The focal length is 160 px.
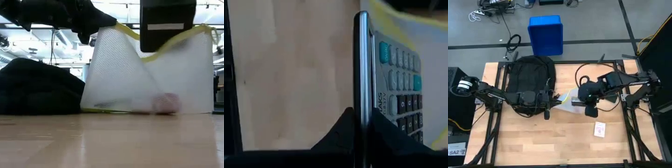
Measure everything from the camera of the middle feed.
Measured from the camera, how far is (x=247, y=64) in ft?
1.347

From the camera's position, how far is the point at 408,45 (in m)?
0.353

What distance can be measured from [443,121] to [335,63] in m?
0.264

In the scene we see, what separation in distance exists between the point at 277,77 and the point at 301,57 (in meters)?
0.077

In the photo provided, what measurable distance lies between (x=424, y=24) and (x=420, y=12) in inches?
1.16

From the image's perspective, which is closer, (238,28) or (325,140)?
(325,140)

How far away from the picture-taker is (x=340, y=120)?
0.082 meters

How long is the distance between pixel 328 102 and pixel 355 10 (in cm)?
21.7

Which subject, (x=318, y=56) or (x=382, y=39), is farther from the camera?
(x=318, y=56)

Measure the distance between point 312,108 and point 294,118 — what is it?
50mm

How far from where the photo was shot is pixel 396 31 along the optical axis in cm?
35.7

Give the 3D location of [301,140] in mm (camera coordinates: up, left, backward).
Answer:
(-131, 80, -383)

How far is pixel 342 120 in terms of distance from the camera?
8.2cm

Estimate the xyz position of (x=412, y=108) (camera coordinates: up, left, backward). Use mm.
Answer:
(-23, -73, -153)

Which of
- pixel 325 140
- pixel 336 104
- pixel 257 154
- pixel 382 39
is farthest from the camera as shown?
pixel 336 104

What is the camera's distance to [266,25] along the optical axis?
1.334ft

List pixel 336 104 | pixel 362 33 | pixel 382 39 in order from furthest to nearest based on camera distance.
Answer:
pixel 336 104 > pixel 382 39 > pixel 362 33

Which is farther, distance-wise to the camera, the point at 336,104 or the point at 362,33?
the point at 336,104

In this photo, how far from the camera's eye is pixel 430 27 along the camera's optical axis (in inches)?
13.63

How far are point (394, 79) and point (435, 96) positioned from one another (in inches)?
10.69

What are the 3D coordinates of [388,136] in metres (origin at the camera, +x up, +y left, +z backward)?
(-0.021, -0.021, -0.065)

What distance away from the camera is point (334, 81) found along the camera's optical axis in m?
0.374

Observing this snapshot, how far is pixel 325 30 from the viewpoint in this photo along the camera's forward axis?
15.05 inches
